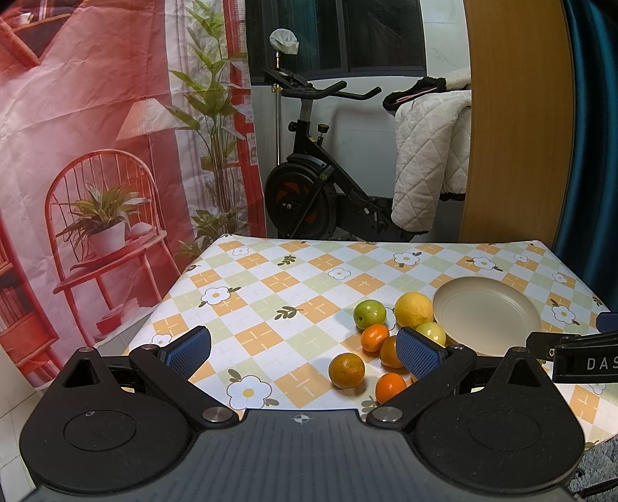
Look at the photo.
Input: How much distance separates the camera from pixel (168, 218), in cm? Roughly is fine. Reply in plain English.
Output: The camera is separated from pixel (168, 218) by 94 cm.
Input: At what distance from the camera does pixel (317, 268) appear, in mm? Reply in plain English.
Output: Pixel (317, 268) has a depth from the camera of 576 mm.
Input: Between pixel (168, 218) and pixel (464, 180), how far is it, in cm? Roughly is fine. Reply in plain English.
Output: The real-world distance between pixel (464, 180) and pixel (168, 218) is approximately 104 cm.
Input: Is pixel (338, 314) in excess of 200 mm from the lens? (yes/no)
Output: Yes
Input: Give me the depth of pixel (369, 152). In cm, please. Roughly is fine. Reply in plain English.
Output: The depth of pixel (369, 152) is 143 cm.
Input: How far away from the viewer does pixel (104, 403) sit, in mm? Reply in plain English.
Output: The camera is separated from pixel (104, 403) by 52 mm.
